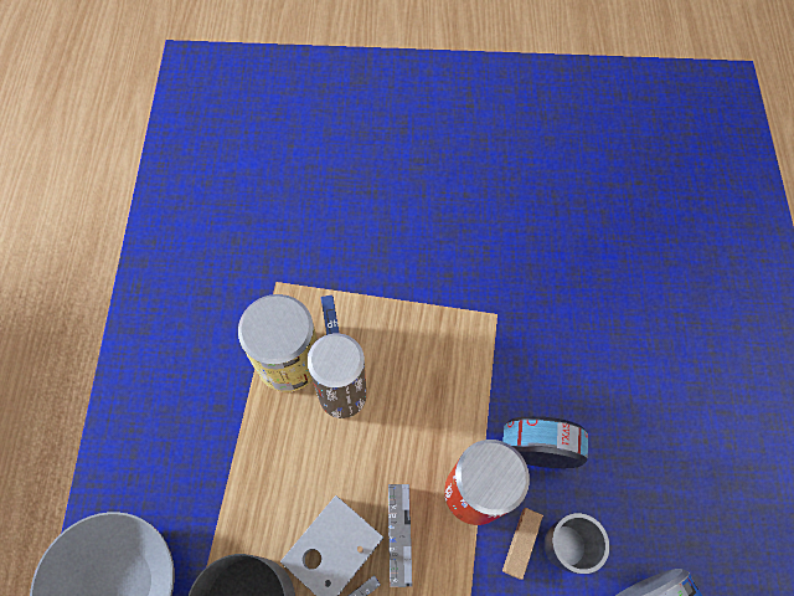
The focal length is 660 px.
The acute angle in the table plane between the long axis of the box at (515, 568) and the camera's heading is 20°.
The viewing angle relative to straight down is 23°.
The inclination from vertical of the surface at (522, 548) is 90°.
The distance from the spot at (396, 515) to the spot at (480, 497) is 4.6 in.
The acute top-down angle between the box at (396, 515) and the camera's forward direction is 4°.
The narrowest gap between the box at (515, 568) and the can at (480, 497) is 0.7 in.
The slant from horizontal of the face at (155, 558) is 35°.
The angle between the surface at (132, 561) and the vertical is 90°.
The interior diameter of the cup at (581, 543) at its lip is 1.8 in.
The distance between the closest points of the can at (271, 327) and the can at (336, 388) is 0.4 in.
